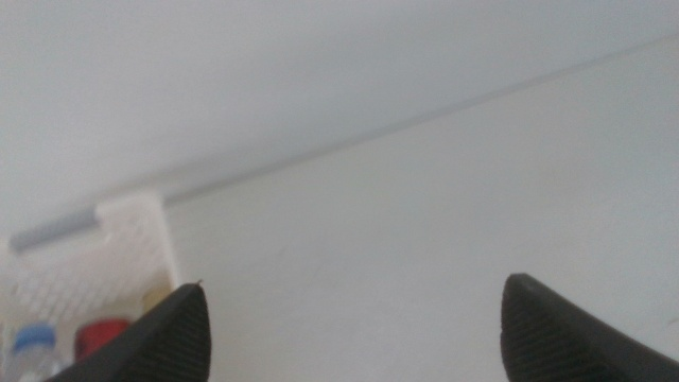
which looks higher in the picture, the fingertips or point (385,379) The fingertips
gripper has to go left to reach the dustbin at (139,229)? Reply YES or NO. YES
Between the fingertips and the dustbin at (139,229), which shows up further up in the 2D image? The dustbin at (139,229)
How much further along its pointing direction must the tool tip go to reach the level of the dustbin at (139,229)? About 12.1 in
